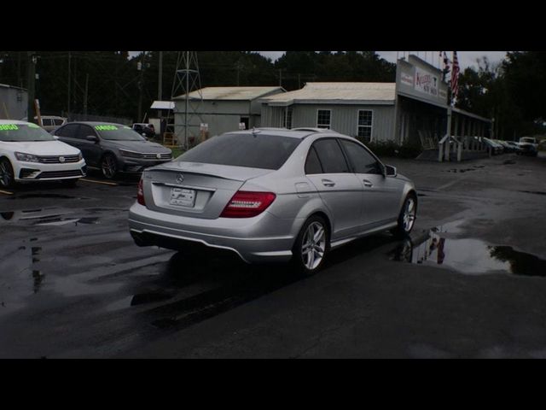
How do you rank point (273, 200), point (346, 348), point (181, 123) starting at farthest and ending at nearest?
point (181, 123) → point (273, 200) → point (346, 348)

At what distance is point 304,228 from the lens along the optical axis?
622 cm

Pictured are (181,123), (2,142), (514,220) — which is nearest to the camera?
(514,220)

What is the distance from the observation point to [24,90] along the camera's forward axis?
3309cm

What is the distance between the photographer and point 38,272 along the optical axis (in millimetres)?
6203

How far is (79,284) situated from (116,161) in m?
10.0

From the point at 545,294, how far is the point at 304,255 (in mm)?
2535

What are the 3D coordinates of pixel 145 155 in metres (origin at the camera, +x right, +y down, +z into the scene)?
(-3.44, -1.35, 15.69)

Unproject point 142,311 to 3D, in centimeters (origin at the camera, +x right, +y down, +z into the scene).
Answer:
(-114, 93, 510)

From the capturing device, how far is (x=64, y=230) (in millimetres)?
8539

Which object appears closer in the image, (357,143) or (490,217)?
(357,143)

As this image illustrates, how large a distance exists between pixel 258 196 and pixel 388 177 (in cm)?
310

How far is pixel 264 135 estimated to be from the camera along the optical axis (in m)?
7.08

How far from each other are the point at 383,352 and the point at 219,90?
1580 inches

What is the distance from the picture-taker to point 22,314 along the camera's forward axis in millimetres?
4906

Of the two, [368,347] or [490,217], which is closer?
[368,347]

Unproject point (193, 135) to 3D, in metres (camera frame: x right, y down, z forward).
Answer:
(-5.49, -4.79, 40.00)

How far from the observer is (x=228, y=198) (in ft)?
19.0

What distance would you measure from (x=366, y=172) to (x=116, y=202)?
19.7ft

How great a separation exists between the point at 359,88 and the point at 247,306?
34313 millimetres

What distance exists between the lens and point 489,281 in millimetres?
6465

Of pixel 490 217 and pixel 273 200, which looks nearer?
pixel 273 200

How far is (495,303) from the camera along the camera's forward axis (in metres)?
5.64
